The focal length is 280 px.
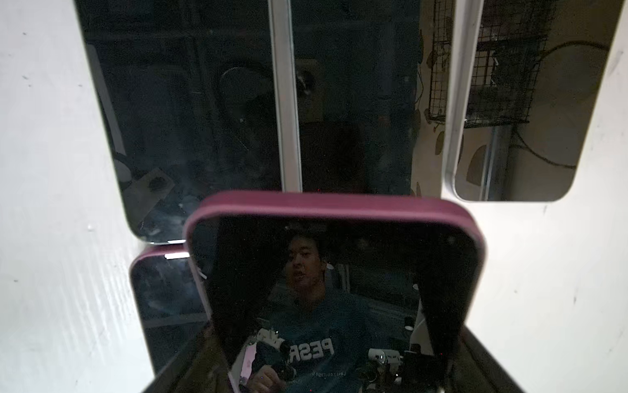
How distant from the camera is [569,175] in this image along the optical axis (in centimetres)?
14.1

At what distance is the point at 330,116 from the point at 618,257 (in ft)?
0.678

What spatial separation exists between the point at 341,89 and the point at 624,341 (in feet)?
0.869

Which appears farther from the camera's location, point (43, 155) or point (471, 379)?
point (43, 155)

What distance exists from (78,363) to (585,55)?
297mm

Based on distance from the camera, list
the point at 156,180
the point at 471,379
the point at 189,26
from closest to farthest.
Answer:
the point at 471,379, the point at 189,26, the point at 156,180

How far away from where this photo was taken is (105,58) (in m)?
0.112

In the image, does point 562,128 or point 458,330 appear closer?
point 458,330

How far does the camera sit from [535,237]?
0.159m

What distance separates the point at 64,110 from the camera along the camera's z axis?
124mm

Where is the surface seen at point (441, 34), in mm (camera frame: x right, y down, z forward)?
(57, -67, 113)

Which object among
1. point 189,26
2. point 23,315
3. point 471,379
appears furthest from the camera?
point 23,315

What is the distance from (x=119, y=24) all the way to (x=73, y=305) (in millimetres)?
129

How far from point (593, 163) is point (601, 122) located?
0.072ft

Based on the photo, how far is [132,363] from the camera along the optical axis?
0.549ft

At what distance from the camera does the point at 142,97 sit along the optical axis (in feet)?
0.386

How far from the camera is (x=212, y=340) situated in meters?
0.080

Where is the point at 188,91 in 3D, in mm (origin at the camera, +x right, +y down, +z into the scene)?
(-52, -41, 117)

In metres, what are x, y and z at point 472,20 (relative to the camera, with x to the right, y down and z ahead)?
(0.071, -0.073, 0.112)

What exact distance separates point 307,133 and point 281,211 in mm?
69

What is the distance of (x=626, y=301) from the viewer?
0.591 ft

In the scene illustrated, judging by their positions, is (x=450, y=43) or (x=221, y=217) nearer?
(x=221, y=217)

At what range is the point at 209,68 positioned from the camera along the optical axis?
0.376ft
